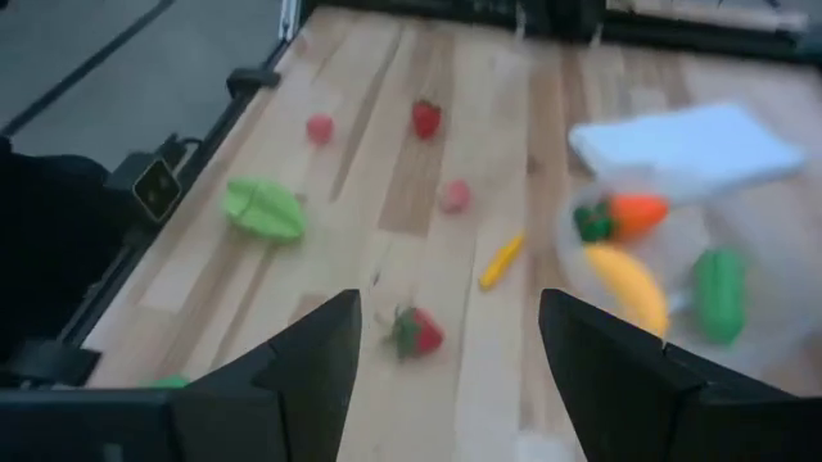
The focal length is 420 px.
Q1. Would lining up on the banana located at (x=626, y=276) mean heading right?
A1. yes

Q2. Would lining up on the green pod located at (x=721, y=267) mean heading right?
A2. yes

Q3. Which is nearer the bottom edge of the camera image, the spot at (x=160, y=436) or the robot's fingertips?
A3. the spot at (x=160, y=436)

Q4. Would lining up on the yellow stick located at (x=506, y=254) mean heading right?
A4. yes

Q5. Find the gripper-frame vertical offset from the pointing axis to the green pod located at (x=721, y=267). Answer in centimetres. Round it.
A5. 8 centimetres down

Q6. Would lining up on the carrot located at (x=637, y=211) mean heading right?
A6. yes

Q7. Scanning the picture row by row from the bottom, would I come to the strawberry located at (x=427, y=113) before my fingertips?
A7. no

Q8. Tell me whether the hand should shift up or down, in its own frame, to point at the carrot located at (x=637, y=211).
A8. down

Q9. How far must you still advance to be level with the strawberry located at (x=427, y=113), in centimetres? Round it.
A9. 36 centimetres

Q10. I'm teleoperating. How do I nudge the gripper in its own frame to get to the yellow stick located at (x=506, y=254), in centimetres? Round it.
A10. 7 centimetres right, 8 centimetres down and 23 centimetres forward

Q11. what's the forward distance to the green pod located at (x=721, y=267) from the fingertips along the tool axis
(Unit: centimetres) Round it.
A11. 20 centimetres

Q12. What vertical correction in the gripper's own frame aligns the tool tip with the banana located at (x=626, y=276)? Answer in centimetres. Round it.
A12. 8 centimetres down

